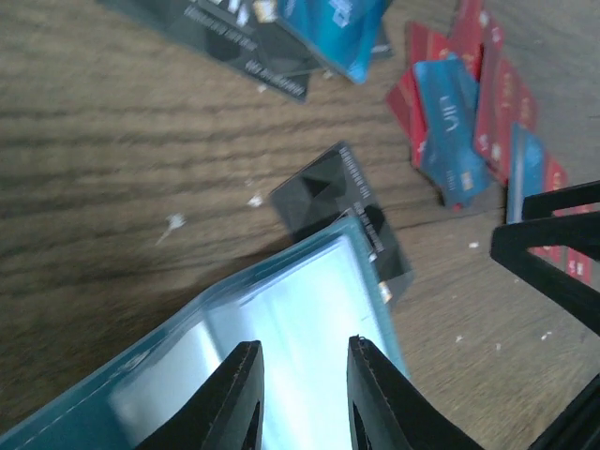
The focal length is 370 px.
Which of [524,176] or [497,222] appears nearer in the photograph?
[497,222]

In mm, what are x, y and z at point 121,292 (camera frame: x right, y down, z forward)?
(-59, 21, 118)

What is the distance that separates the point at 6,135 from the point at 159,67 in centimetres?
5.2

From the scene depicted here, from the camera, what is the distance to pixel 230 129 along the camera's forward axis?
14.3 centimetres

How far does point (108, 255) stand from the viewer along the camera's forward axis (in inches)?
4.59

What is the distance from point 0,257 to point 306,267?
0.313 ft

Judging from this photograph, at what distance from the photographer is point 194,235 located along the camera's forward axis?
0.437ft

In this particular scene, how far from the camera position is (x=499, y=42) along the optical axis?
0.889 ft

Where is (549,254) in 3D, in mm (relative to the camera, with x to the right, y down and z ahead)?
(204, 22, 301)

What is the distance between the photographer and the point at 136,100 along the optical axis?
0.124m

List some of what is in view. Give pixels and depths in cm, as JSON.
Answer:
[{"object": "black card", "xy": [323, 192], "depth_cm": 16.8}, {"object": "holder", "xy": [281, 309], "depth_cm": 13.6}]

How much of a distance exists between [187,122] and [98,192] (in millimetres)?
40

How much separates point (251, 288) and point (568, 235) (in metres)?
0.119

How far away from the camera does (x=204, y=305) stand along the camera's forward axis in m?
0.129

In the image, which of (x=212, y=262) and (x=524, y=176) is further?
(x=524, y=176)

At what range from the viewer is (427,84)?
0.213 m

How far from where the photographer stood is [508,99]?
0.271 m

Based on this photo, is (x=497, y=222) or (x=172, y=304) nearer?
(x=172, y=304)
